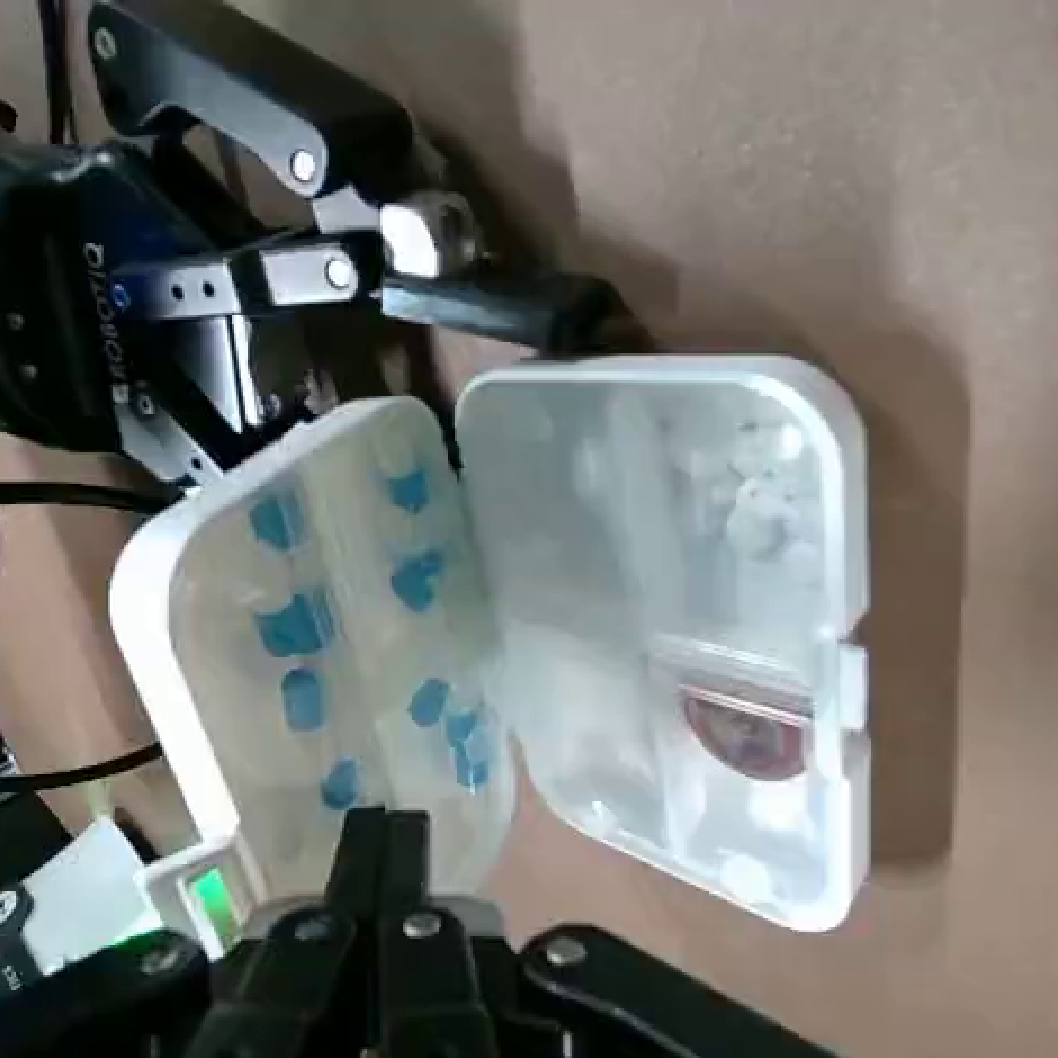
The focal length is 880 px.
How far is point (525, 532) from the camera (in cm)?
18.2
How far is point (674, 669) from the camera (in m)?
0.17
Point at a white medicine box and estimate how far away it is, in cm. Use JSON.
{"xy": [631, 597], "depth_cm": 16.8}
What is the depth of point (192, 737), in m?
0.15
